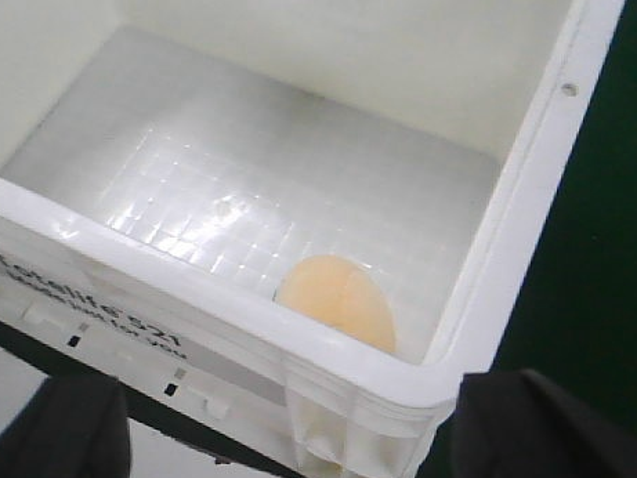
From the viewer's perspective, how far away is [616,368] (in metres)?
0.40

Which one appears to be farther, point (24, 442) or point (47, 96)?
point (47, 96)

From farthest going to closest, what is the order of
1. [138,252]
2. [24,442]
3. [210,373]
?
[210,373] > [138,252] > [24,442]

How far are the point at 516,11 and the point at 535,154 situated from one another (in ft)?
0.56

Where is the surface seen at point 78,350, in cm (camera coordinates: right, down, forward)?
(-14.5, 6.7, 40.8)

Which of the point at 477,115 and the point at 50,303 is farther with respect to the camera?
the point at 477,115

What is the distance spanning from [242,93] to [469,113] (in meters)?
0.17

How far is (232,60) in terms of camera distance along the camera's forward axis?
1.744ft

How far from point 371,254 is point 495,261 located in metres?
0.23

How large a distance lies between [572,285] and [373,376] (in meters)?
0.26

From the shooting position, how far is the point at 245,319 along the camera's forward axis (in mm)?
206

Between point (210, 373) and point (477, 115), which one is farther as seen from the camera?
point (477, 115)

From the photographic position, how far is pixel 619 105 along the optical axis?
1.598ft

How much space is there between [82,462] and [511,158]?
8.06 inches

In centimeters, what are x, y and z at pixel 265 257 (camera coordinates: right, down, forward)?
(-3.4, 1.2, 44.7)

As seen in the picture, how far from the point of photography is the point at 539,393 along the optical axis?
9.9 centimetres

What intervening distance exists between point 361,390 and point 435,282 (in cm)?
25.3

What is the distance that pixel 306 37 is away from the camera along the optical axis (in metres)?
0.48

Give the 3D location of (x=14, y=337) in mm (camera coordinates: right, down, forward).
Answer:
(-188, 61, 417)

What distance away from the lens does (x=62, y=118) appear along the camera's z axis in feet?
1.65

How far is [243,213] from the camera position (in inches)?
18.28

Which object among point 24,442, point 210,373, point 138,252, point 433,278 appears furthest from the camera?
point 433,278

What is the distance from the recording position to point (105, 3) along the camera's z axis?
21.28 inches
